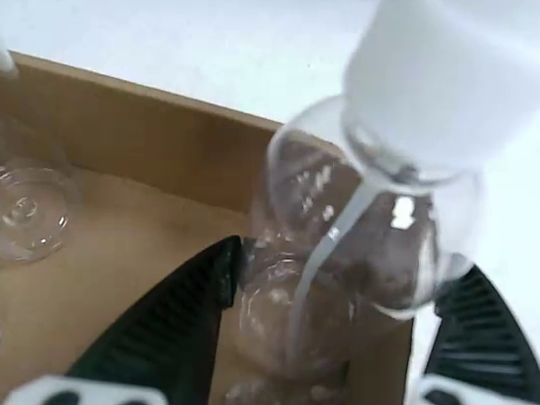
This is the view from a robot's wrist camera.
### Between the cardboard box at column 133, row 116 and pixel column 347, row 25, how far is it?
~14.7 cm

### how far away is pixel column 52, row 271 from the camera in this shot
~15.9 cm

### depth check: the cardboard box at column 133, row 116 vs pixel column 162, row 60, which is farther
pixel column 162, row 60

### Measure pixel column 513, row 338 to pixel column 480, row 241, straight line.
~9.1 cm

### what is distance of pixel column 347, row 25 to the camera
~23.8 cm

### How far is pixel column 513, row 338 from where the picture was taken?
~9.0 cm

